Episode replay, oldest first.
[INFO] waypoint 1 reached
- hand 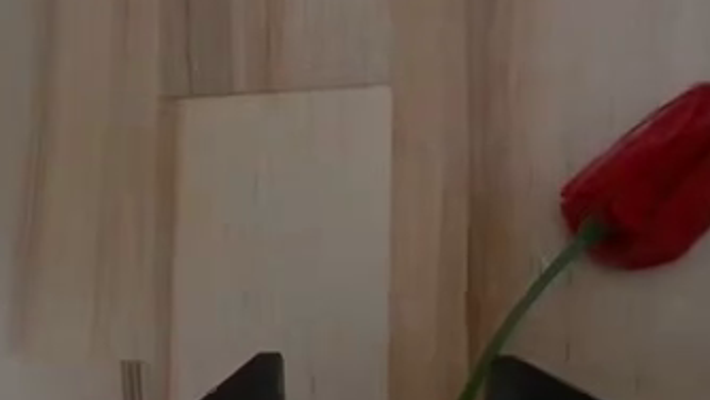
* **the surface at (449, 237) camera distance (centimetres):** 12.0
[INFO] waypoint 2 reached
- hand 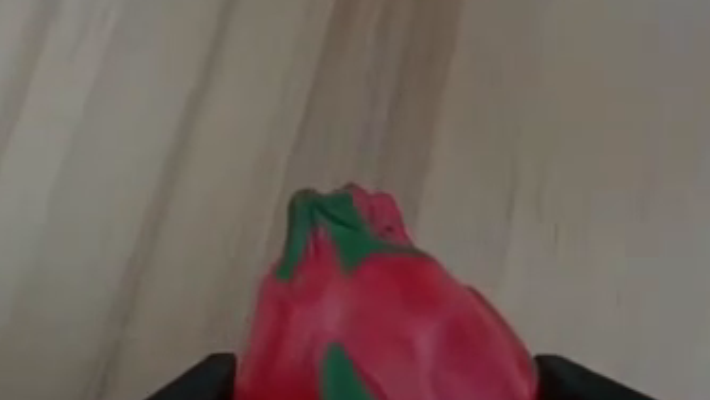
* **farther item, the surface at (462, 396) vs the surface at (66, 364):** surface at (66, 364)
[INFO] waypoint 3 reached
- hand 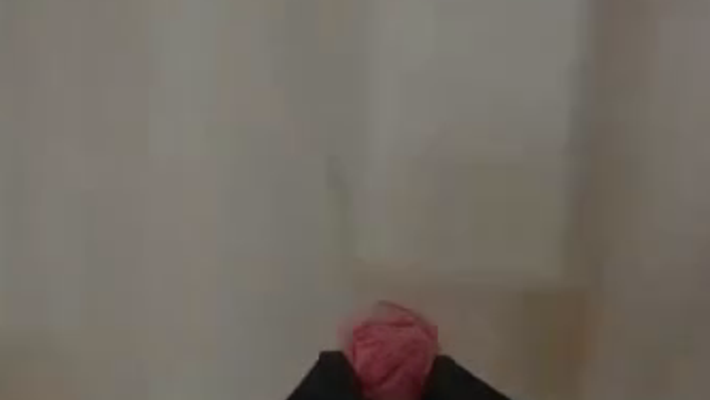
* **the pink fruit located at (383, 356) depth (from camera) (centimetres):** 10.1
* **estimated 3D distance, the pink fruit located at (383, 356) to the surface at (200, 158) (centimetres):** 7.0
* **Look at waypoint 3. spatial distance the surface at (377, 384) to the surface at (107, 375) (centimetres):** 8.3
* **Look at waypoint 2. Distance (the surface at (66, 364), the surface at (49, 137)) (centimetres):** 4.9
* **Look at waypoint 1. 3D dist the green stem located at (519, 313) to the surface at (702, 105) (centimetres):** 4.2
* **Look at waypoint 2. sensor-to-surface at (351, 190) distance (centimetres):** 10.8
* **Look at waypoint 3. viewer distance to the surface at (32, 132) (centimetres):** 15.6
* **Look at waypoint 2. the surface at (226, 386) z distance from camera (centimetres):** 9.2
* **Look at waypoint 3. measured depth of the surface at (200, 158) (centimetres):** 15.0
